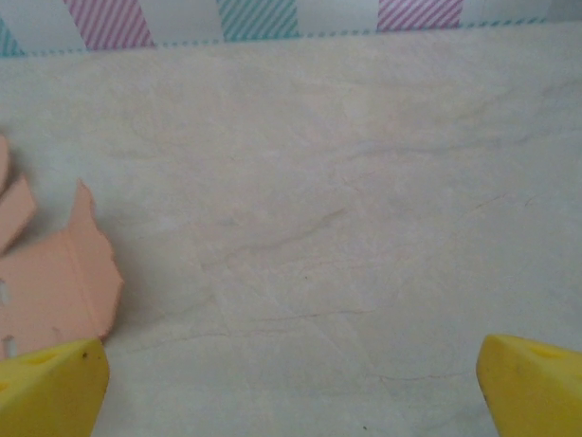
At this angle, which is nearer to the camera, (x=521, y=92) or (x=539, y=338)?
(x=539, y=338)

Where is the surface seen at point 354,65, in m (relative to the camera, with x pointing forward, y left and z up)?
(0.351, -0.060, 0.144)

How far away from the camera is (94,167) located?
0.945 feet

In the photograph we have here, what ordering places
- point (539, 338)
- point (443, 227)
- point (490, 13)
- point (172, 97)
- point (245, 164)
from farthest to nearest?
point (490, 13)
point (172, 97)
point (245, 164)
point (443, 227)
point (539, 338)

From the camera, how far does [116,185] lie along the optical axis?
0.895ft

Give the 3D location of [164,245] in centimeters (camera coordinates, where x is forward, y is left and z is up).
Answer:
(23.3, 8.0, -1.7)

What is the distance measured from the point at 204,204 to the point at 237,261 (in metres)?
0.06

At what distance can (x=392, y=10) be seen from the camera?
395 millimetres

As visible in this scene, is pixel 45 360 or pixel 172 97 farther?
pixel 172 97

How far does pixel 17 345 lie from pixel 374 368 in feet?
0.62

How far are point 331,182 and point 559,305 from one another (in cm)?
14.4

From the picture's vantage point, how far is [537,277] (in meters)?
0.20

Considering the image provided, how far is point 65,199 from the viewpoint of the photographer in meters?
0.27

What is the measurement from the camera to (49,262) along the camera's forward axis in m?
0.23

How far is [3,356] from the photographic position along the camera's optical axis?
19.3 centimetres

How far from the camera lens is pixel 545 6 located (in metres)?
0.38

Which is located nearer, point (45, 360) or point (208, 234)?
point (45, 360)

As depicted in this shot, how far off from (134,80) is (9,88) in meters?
0.14

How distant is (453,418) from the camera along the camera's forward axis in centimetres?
15.9

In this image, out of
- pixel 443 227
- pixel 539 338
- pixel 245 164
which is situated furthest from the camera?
pixel 245 164

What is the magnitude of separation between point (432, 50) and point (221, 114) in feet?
0.69

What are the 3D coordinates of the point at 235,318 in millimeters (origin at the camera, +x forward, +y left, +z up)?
(197, 29, -53)

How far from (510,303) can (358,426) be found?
0.323ft
